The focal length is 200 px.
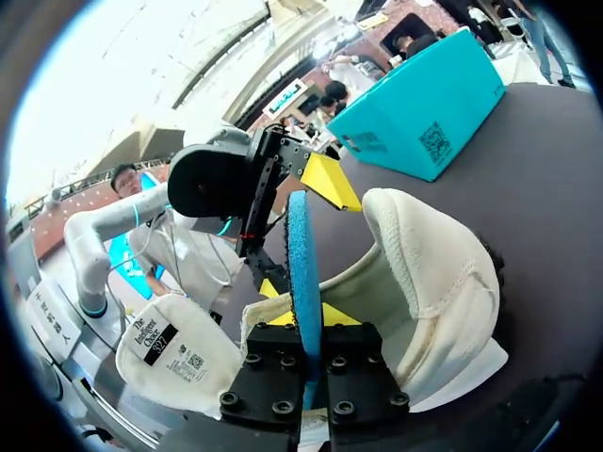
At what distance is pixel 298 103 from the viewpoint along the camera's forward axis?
518.4 cm

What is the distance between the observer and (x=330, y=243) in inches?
13.88

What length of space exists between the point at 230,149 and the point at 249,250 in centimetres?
10.4

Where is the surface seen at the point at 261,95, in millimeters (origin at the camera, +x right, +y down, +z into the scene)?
(-1756, -4445, 5198)

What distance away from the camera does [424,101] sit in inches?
7.10

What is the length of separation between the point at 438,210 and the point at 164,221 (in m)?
1.119

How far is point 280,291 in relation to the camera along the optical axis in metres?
0.156

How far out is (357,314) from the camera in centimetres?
12.2

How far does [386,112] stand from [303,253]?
8.30 inches

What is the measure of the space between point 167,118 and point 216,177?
229.95 inches

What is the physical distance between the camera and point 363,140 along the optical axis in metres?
0.347

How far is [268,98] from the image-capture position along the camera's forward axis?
5241mm

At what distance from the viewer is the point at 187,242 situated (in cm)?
86.6

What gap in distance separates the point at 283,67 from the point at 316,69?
1.065 m

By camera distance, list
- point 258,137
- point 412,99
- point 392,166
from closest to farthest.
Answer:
point 258,137, point 412,99, point 392,166

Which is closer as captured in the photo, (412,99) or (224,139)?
(412,99)

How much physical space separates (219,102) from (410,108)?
6.523 meters

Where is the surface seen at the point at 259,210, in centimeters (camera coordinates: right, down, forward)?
(-5.4, -2.1, 18.8)

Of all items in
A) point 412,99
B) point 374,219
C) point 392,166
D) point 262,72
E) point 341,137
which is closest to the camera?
point 374,219

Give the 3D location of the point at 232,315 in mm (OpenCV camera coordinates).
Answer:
(-238, 241, 497)

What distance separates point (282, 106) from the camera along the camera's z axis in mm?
5282

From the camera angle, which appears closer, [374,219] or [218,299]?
[374,219]

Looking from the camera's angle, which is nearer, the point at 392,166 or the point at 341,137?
the point at 392,166
